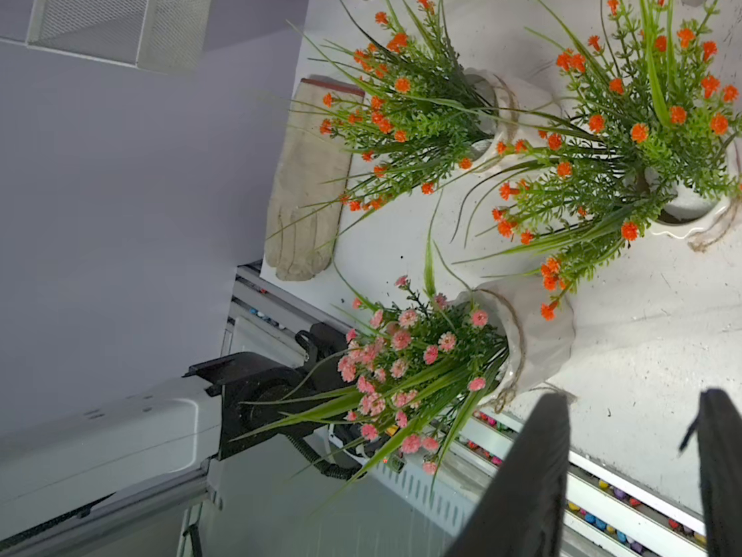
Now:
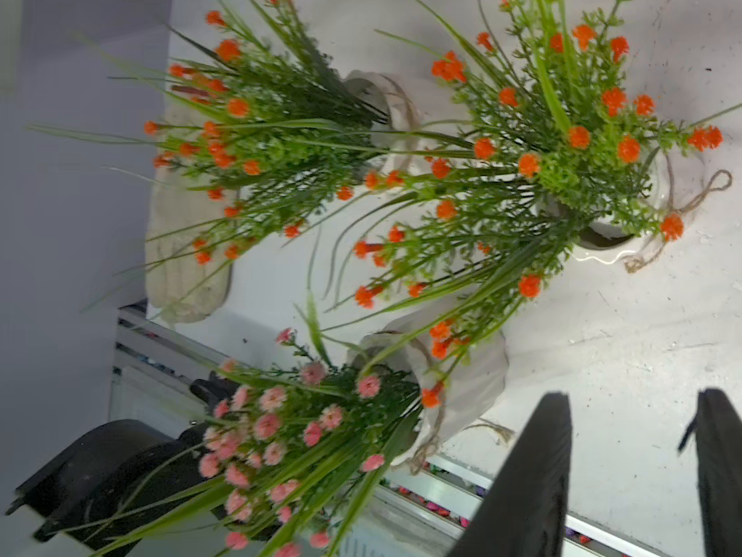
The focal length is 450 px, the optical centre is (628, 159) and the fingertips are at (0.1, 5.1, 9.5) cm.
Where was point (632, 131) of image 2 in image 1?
[721, 111]
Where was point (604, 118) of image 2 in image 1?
[695, 103]
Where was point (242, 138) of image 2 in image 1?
[397, 111]
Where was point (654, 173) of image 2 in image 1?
[727, 159]
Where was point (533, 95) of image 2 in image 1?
[631, 88]
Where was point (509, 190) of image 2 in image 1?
[605, 166]
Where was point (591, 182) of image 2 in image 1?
[678, 158]
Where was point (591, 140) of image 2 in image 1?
[687, 118]
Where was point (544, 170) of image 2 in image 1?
[648, 139]
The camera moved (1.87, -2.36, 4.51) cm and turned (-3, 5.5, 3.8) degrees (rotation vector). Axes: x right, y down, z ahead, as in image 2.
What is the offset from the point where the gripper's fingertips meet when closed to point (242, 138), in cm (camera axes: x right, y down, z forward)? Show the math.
Match in image 1: (397, 111)
Lens distortion: small
With the camera's turn undone = (397, 111) rotated by (3, -5.5, -3.8) degrees = (334, 102)
Shift in x = 334 - 242 = 92 px
Pixels from centre = 334 - 628 = -294 px
Depth = (focal length · move right - pixels from centre · move ahead) / shift = (450 · 1.87 - (-294) · 4.51) / 92 = (841.5 - (-1325.94)) / 92 = 2167.44 / 92 = 23.6 cm
Right of the camera = (x - centre x) · depth / focal length = (242 - 628) · 23.6 / 450 = -20.2 cm
Down from the camera = (y - centre y) · depth / focal length = (138 - 159) · 23.6 / 450 = -1.1 cm
Offset = (right, down, depth) - fingertips = (-20.2, -1.1, 23.6) - (0.1, 5.1, 9.5) = (-20.3, -6.2, 14.1) cm
If I closed now, would that point be between the fingertips? no
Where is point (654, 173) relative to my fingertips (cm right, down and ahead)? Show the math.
Match in image 1: (727, 159)
Lens distortion: small
With the camera's turn undone = (727, 159) rotated by (3, -5.5, -3.8) degrees = (682, 131)
Shift in y = 131 - 173 = -42 px
Pixels from centre = 131 - 159 = -28 px
Depth = (focal length · move down - pixels from centre · move ahead) / shift = (450 · (-2.36) - (-28) · 4.51) / (-42) = (-1062 - (-126.28)) / (-42) = -935.72 / (-42) = 22.3 cm
Right of the camera = (x - centre x) · depth / focal length = (654 - 628) · 22.3 / 450 = 1.3 cm
Down from the camera = (y - centre y) · depth / focal length = (173 - 159) · 22.3 / 450 = 0.7 cm
Offset = (right, down, depth) - fingertips = (1.3, 0.7, 22.3) - (0.1, 5.1, 9.5) = (1.2, -4.4, 12.8) cm
If I closed now, would that point be between the fingertips? no
